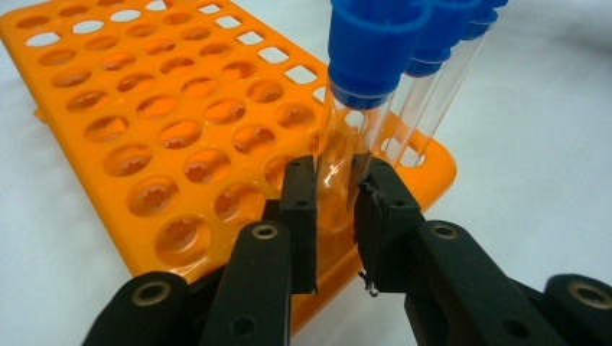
1. What is the true 3D distance from the blue screw cap located at (376, 52) to the flat orange plastic rack located at (145, 136)?
A: 11 cm
B: 21 cm
C: 6 cm
A
2. Can you tell how far the blue screw cap located at (376, 52) is from the camera? Round it.
5 cm
3. Check if pixel (518, 237) is closer to camera than the flat orange plastic rack located at (145, 136).
A: No
B: Yes
A
4. Compare pixel (293, 147) with pixel (540, 172): which one is closer to the camera?
A: pixel (293, 147)
B: pixel (540, 172)
A
5. Depth of pixel (507, 90) from the viewer?
A: 6 cm
B: 12 cm
C: 49 cm
D: 24 cm
D
